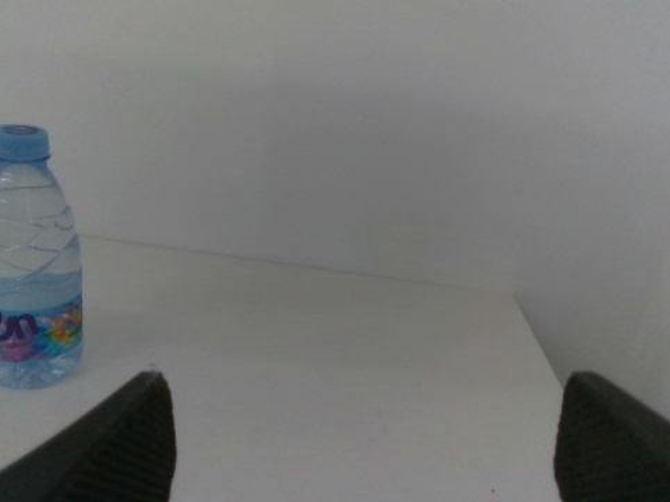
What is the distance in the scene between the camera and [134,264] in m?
0.608

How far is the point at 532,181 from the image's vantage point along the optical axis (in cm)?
62.6

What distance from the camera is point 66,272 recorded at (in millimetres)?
401

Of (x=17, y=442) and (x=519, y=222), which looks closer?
(x=17, y=442)

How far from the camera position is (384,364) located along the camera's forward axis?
1.683 feet

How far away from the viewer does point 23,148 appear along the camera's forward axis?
36.4 cm

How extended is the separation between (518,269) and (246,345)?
31.1 centimetres

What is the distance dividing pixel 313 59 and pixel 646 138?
326 mm

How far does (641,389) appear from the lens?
2.163 ft

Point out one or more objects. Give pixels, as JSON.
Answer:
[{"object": "water bottle", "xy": [24, 258]}]

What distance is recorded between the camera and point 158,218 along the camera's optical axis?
0.638 m

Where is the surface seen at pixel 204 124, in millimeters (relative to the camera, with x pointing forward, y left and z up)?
(602, 125, 121)

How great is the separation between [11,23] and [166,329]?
0.316 meters

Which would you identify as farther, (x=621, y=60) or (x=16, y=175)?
(x=621, y=60)

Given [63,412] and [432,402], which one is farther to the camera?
[432,402]

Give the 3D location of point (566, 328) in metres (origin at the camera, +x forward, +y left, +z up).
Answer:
(0.690, -0.250, -0.084)

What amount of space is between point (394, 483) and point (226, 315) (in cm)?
22.1

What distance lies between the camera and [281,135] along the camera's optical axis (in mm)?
607
